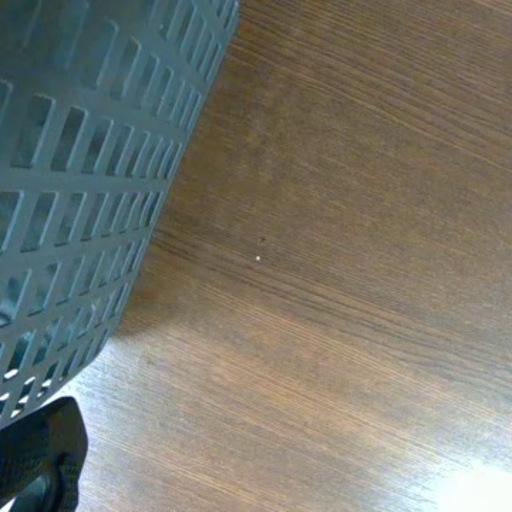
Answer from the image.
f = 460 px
Compute the distance along the gripper's forward axis from the finger tips to the grey slatted basket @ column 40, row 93.
Answer: 0.093 m.
Aligning with the grey slatted basket. Lateral correction? Vertical correction?
Answer: Left by 0.093 m, up by 0.054 m.
